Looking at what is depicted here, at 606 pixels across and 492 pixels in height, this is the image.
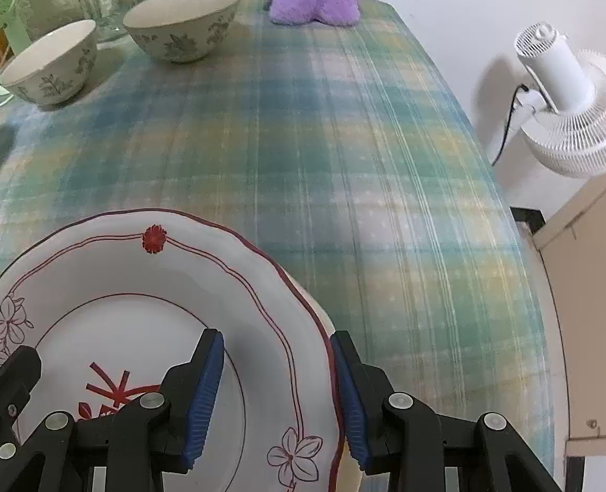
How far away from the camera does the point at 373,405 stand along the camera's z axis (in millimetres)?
76

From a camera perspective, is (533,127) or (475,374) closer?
(475,374)

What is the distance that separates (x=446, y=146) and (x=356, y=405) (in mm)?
246

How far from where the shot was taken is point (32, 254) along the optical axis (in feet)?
0.39

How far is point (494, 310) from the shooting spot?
187 millimetres

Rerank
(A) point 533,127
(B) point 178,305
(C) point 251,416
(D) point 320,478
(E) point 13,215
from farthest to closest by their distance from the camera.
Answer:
(A) point 533,127
(E) point 13,215
(B) point 178,305
(C) point 251,416
(D) point 320,478

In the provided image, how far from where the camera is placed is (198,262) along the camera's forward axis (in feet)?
0.43

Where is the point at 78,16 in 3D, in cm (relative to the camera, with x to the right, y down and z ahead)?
(-39.6, -43.4, 37.2)

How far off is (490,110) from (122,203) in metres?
0.79

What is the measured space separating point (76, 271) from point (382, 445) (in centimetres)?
14.8

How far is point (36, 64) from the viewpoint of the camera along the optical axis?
23.8cm

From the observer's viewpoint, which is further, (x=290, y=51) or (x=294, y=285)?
(x=290, y=51)

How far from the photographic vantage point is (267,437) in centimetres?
10.3

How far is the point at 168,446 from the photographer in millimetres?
60

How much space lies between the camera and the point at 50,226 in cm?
19.4

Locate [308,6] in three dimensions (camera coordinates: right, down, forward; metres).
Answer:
(0.014, -0.299, 0.323)

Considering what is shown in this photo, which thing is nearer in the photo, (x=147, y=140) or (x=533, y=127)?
(x=147, y=140)

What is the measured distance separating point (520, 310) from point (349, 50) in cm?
31.2

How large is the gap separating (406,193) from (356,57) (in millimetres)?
192

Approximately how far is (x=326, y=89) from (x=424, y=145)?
10.4 cm

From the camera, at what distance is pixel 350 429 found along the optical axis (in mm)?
82

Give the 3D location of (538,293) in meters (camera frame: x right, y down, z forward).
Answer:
(0.912, 0.171, 0.992)

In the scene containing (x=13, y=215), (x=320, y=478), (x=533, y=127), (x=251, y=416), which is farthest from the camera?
(x=533, y=127)
